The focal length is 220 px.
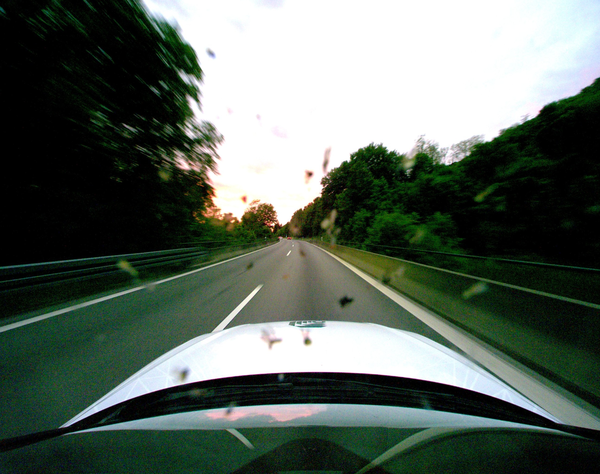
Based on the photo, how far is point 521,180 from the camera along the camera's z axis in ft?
120

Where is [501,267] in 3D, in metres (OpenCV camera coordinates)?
(25.49, 4.04, 29.01)

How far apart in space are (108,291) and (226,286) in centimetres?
335

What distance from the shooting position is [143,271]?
9.17 meters

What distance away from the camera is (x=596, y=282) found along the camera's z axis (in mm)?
23216

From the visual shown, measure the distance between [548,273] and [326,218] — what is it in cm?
4696

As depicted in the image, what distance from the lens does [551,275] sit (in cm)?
2561

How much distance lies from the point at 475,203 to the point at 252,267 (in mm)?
42837

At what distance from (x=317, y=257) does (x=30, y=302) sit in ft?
43.0

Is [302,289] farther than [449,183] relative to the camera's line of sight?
No

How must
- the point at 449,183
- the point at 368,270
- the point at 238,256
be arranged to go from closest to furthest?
the point at 368,270 < the point at 238,256 < the point at 449,183

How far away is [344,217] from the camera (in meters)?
47.3

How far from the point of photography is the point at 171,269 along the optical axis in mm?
11176

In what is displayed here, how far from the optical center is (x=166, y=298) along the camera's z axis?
224 inches

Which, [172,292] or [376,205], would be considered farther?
[376,205]

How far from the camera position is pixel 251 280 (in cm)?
809

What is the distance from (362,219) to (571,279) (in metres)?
24.2

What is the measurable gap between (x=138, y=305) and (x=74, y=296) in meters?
2.40

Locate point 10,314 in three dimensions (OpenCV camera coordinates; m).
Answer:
(-5.90, 1.57, 4.51)

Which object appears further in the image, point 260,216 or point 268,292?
point 260,216

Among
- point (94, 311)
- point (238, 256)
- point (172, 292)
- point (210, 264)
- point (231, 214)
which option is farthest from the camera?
point (231, 214)

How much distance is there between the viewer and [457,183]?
141 feet

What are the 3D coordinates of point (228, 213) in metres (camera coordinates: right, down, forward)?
(-9.60, -2.77, 28.53)
